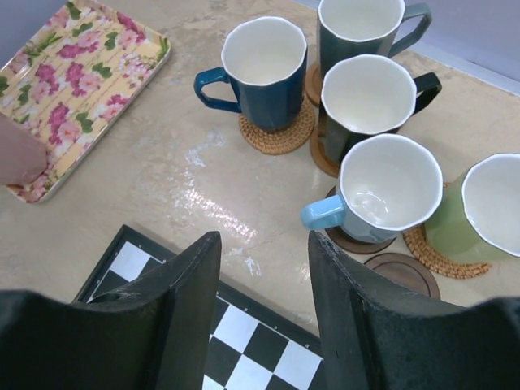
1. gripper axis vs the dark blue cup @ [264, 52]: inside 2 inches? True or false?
true
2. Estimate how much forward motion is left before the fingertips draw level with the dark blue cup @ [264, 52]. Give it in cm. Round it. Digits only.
24
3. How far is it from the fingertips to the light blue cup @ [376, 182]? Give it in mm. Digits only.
208
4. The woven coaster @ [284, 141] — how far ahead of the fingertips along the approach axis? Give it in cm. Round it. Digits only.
23
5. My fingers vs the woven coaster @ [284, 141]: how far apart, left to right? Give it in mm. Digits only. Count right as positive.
24
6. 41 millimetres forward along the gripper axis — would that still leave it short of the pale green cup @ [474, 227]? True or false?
true
